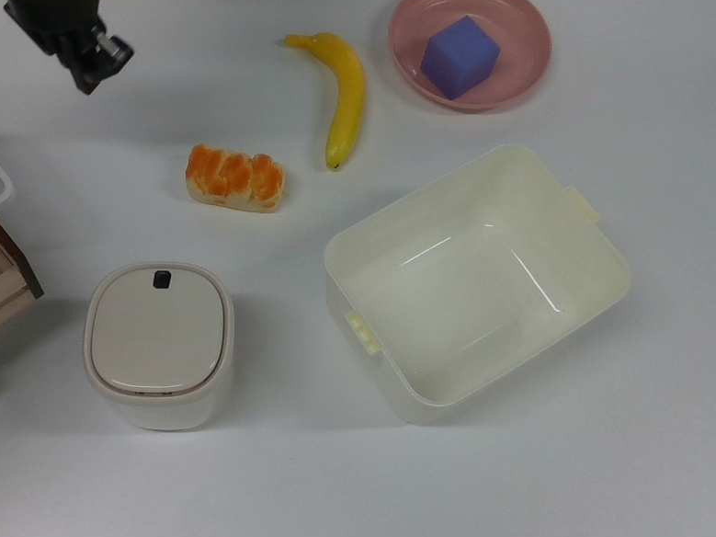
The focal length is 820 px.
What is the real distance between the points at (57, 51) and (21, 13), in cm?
8.3
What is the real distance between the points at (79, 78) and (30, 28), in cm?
11.1
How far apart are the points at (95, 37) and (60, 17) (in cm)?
4.8
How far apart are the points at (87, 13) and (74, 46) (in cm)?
5.3
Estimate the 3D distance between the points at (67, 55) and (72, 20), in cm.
6.9
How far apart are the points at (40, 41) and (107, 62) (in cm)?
9.0
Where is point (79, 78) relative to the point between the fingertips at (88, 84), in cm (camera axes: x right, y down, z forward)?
-0.2, 0.0, -2.8
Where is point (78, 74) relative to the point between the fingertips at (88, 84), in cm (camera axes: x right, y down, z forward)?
0.1, -0.1, -4.3
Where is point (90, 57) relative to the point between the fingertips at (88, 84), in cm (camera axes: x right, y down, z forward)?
1.4, -1.6, -4.8
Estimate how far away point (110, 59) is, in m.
0.70
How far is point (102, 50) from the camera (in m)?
0.70
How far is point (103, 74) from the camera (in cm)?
72.8
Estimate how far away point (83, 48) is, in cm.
71.0
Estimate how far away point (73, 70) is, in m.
0.77
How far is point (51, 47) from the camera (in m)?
0.73
